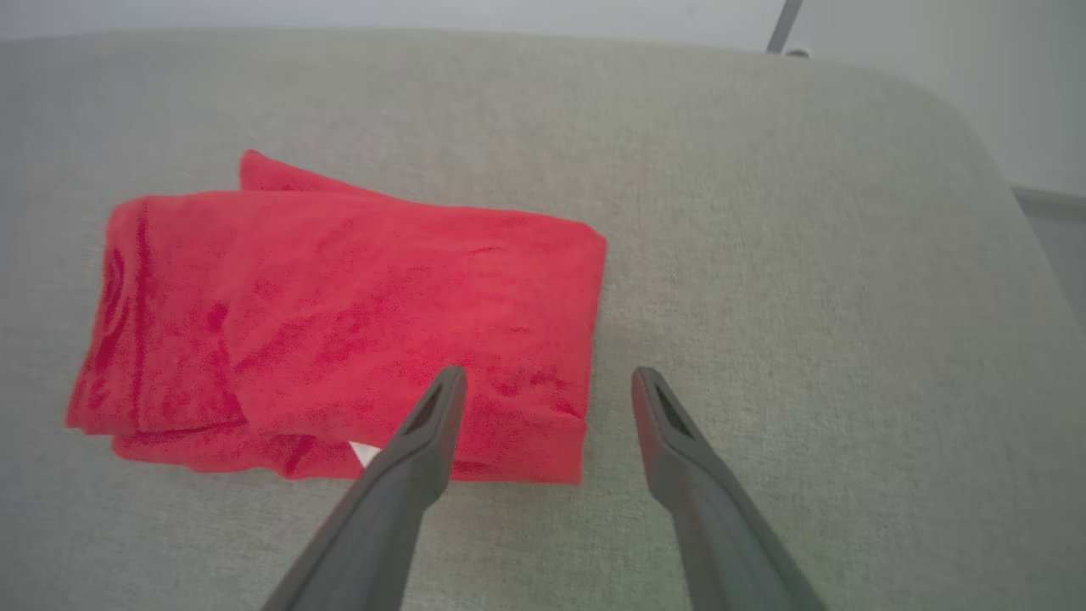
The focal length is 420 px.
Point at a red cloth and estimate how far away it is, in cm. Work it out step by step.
Position in the image: (303, 289)
Endpoints: (101, 296), (590, 354)
Size in the image = √((590 − 101)² + (354 − 296)²) = 492 px
Real size ≈ 20.8 cm
Depth = focal length × real size / size in the image = 420 × 20.8 / 492 = 17.8 cm
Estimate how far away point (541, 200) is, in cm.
24.8
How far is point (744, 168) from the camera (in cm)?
27.1
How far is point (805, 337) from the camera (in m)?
0.211
